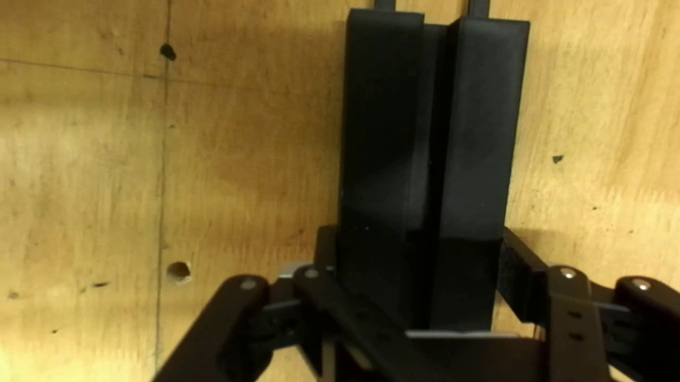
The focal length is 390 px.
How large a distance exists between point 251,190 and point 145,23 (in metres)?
0.076

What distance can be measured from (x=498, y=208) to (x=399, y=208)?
38mm

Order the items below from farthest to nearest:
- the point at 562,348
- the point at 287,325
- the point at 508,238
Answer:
1. the point at 508,238
2. the point at 287,325
3. the point at 562,348

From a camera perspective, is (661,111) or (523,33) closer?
(523,33)

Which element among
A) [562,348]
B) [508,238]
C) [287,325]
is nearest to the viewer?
[562,348]

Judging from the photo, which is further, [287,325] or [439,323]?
[439,323]

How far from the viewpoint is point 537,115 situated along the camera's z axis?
0.161 metres

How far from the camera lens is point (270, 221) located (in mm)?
165

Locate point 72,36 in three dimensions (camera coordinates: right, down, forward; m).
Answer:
(-0.103, -0.060, 0.150)

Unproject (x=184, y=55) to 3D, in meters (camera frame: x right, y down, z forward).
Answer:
(-0.062, -0.054, 0.152)

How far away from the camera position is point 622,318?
11.2 cm

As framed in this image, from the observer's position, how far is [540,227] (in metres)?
0.170

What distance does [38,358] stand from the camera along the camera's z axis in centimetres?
17.2

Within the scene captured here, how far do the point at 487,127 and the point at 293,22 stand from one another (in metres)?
0.084

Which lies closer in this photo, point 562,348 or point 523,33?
point 562,348

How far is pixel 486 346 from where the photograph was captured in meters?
0.093

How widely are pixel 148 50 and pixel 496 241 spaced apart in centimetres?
15.4

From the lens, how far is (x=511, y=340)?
0.310ft

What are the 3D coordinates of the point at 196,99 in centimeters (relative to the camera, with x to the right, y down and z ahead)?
(-5.8, -3.8, 15.6)

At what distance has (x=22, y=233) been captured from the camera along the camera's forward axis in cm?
16.2

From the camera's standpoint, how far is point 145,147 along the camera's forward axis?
0.519ft

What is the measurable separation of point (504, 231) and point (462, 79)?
2.42 inches

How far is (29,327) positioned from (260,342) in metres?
0.126
